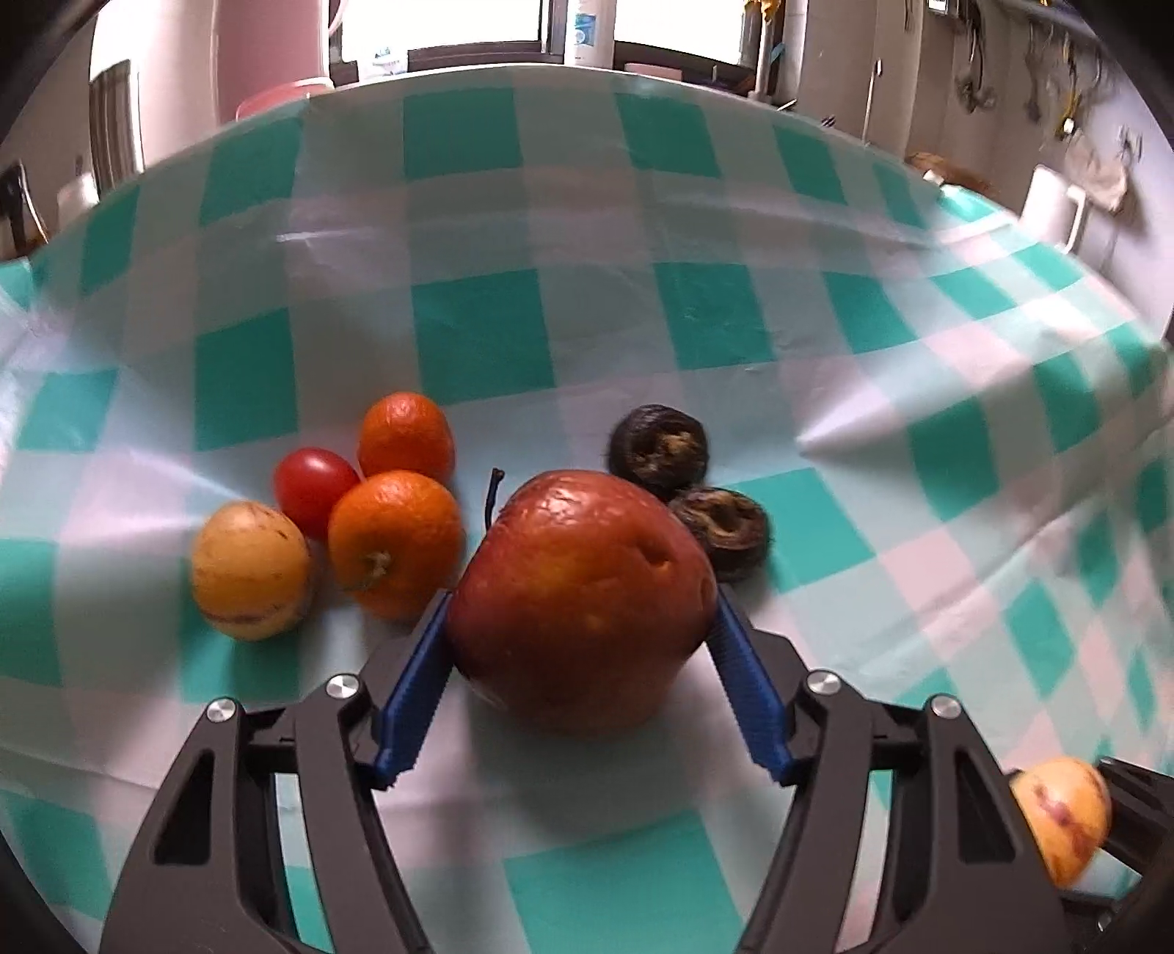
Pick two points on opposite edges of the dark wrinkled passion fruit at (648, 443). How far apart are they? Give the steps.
Actual size: about 3.9 cm
Opposite edges: (616, 427), (705, 473)
Size in pixels = sqrt((705 - 616)^2 + (473 - 427)^2) = 100 px
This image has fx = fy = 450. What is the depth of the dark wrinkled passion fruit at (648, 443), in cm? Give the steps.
Distance from the camera = focal length * actual size / size in pixels = 450 * 3.9 / 100 = 17.6 cm
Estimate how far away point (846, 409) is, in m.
0.20
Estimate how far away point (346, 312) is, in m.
0.16
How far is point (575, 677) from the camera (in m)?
0.09
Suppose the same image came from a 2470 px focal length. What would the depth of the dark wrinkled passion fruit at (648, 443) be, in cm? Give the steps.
Distance from the camera = focal length * actual size / size in pixels = 2470 * 3.9 / 100 = 96.3 cm
